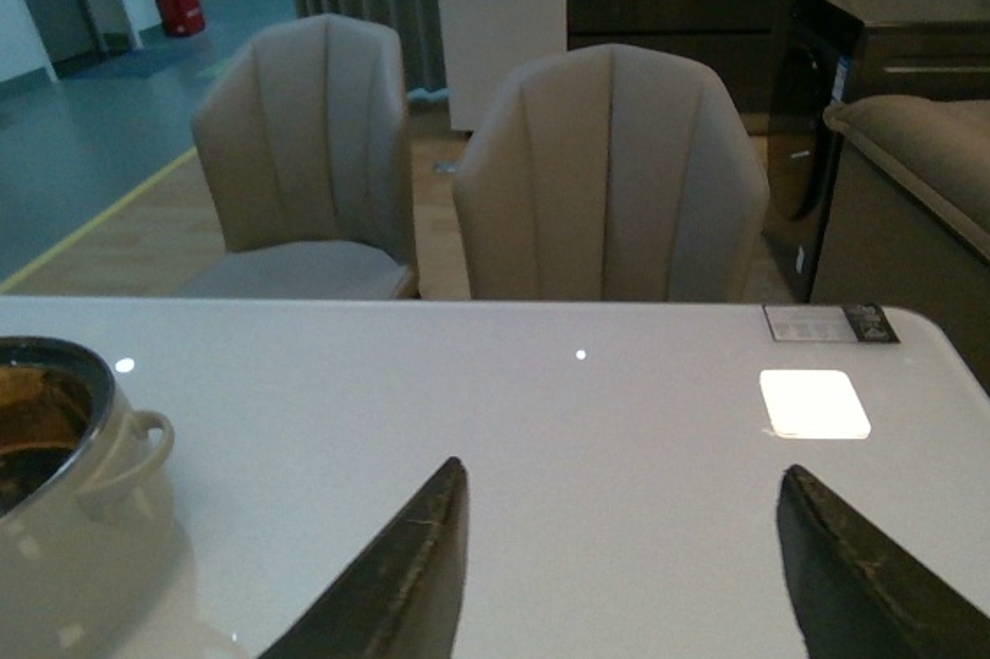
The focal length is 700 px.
The arm's lateral step to align the jaws with the pot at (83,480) is 11.3 inches to the left.
The axial distance from the jaws to the pot is 8.9 inches.
